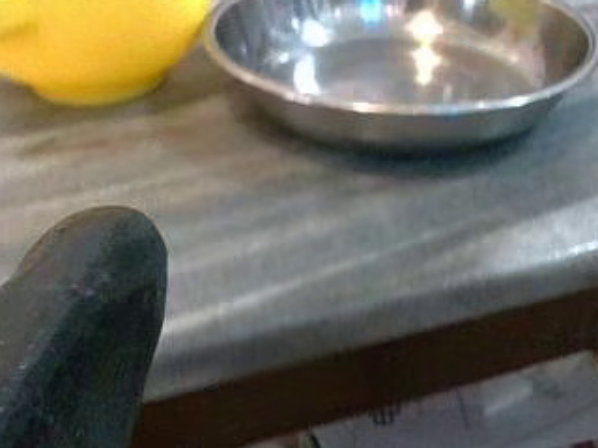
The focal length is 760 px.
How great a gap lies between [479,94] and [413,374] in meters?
0.133

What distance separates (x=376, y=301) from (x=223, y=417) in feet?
0.187

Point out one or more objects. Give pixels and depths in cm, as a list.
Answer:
- steel bowl [400, 49]: 34.7 cm

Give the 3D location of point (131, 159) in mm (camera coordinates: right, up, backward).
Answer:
(-61, 24, -286)

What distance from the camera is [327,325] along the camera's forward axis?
0.219 m

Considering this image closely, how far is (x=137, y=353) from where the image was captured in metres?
0.091

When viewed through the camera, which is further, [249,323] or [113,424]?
[249,323]

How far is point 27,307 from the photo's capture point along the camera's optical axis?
0.073 meters

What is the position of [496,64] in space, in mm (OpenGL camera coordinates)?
(88, 71, -333)

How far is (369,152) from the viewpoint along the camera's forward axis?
0.281 m

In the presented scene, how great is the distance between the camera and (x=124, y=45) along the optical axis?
11.57 inches

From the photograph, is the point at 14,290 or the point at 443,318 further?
the point at 443,318

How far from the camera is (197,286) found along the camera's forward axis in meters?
0.225

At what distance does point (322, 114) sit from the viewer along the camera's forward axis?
0.263 m

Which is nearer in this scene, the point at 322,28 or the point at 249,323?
the point at 249,323

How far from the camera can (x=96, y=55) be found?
29.3cm

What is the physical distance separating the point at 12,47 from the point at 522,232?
19.3 centimetres

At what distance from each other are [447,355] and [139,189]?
0.391 feet
